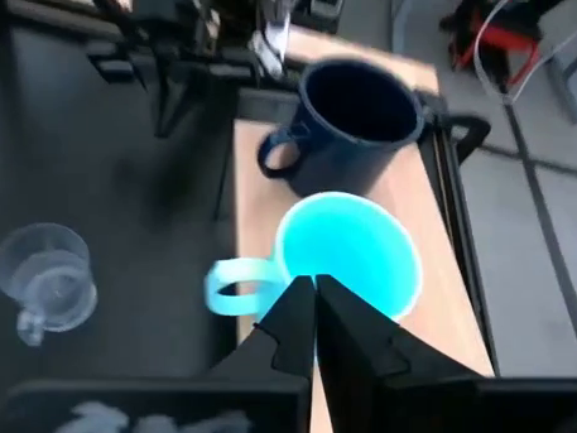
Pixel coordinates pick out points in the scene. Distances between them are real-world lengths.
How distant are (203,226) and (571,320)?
1.79 metres

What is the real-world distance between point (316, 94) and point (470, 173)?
1926 mm

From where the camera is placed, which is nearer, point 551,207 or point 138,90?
point 138,90

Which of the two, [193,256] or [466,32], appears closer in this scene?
[193,256]

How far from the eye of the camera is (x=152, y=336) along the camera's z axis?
0.42 meters

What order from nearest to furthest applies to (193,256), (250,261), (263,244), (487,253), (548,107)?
1. (250,261)
2. (263,244)
3. (193,256)
4. (487,253)
5. (548,107)

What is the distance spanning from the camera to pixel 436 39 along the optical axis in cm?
269.1

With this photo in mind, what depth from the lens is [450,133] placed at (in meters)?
0.67

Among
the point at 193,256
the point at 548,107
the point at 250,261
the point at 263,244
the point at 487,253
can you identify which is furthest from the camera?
the point at 548,107

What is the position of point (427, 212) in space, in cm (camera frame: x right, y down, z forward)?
(13.0, -0.4, 38.9)

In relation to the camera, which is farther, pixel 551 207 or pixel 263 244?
pixel 551 207

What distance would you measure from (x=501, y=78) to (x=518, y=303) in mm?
1515

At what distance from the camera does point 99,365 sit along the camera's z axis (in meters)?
0.39

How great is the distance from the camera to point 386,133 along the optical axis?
0.35 meters

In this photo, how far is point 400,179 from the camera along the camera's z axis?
15.88 inches

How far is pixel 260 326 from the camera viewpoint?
2.94 inches

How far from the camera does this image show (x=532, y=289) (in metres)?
1.74

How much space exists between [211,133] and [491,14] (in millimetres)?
2086

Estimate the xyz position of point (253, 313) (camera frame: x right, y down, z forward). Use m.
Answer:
(-0.025, 0.067, 0.280)

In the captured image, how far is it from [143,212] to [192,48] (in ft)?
0.65

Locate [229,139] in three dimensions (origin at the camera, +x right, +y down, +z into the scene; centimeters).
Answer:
(-8.6, -11.1, 59.1)

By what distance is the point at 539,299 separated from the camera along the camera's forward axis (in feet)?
5.63

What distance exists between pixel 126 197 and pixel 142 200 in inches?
0.72
